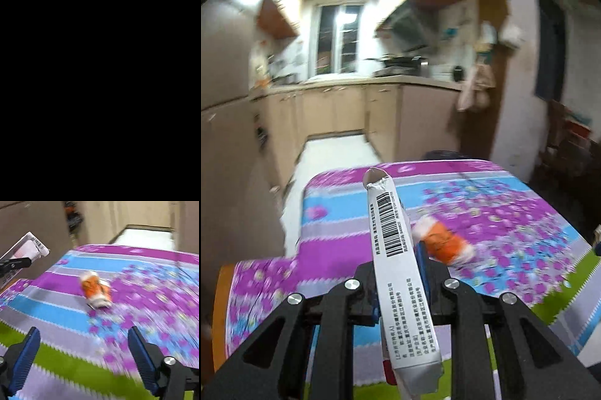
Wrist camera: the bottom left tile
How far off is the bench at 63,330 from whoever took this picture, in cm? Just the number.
28
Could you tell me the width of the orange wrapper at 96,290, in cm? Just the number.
5
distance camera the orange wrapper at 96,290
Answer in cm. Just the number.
32
